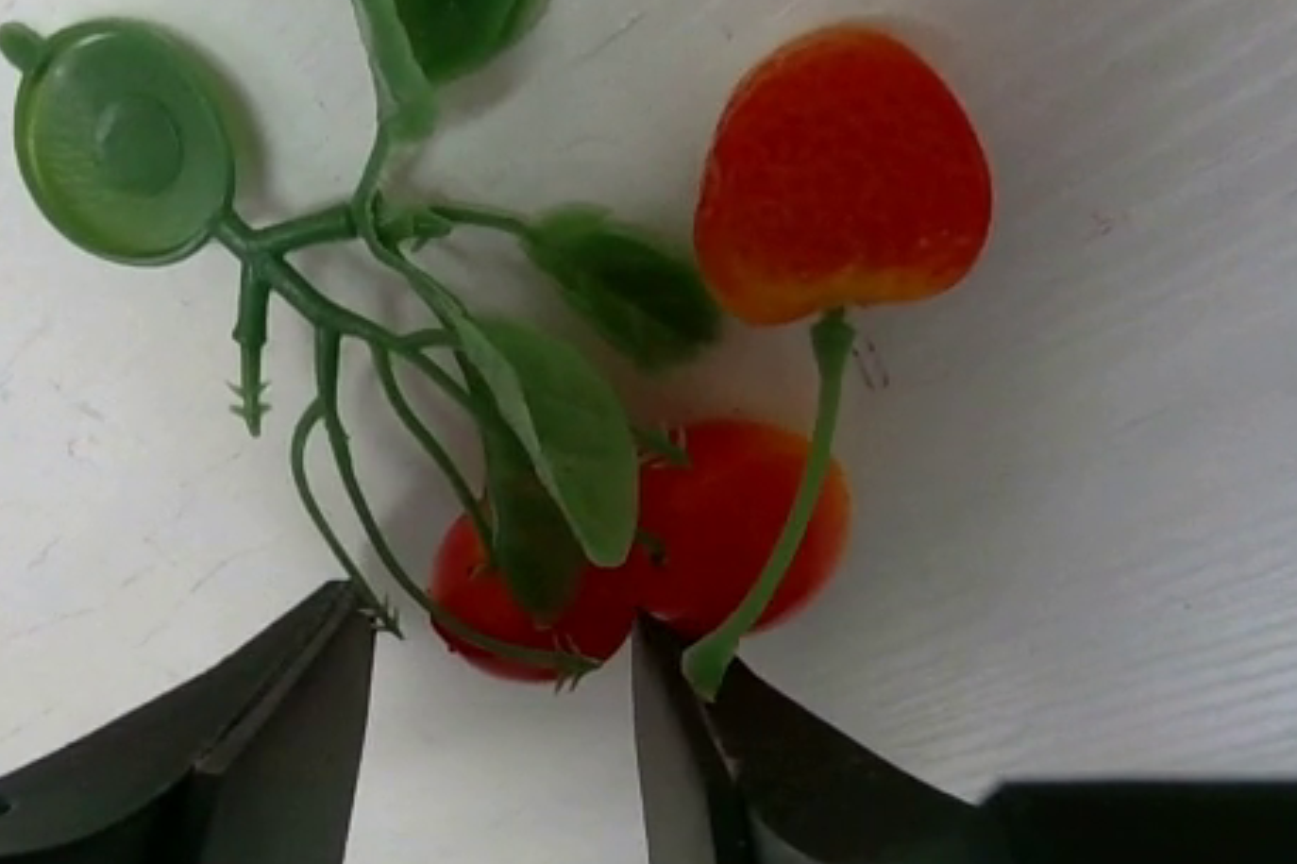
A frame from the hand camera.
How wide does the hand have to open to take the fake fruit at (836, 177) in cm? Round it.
About 2 centimeters.
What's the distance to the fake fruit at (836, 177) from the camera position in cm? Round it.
About 9 centimeters.
